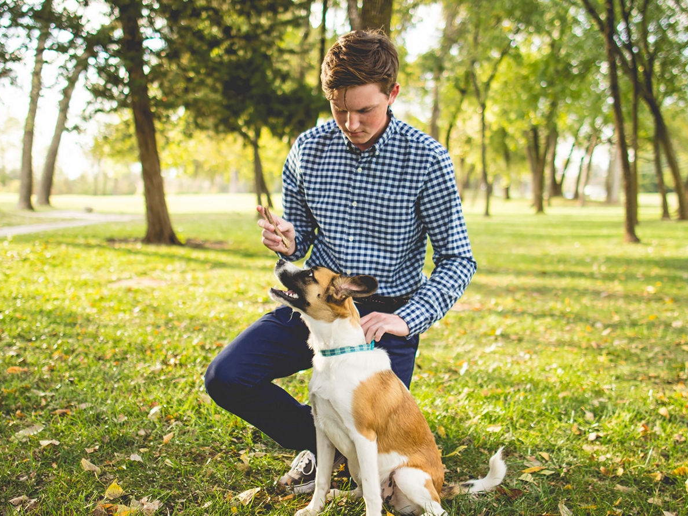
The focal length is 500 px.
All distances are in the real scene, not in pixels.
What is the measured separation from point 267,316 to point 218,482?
1.11 meters

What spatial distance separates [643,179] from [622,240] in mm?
72169

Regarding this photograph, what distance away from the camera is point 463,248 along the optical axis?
3.07 meters

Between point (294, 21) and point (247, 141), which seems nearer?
point (294, 21)

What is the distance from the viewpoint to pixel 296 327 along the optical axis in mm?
3071

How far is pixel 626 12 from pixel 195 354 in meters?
16.0

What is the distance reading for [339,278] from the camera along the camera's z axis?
2650mm

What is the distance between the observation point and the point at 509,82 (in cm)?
2723

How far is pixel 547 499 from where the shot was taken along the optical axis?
3.12m

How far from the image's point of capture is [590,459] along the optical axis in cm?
359

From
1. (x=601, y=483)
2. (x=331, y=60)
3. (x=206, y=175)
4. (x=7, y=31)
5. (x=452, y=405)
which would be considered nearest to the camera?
(x=331, y=60)

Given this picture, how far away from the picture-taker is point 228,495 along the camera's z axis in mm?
2990

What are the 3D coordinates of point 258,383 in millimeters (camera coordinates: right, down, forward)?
(-509, 742, 2938)

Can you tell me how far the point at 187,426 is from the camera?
12.4ft

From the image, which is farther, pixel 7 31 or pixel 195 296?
pixel 7 31

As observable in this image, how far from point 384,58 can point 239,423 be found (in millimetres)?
2800

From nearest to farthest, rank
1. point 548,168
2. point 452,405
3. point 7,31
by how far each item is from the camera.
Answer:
1. point 452,405
2. point 7,31
3. point 548,168

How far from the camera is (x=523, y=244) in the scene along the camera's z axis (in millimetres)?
16489

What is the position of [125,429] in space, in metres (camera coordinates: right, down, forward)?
(-1.62, 1.27, 3.66)

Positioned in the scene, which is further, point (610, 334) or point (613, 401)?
point (610, 334)

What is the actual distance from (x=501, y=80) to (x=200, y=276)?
81.3ft

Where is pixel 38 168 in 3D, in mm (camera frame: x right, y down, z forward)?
(-37731, -11095, 60924)

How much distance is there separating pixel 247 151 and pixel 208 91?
2301 centimetres
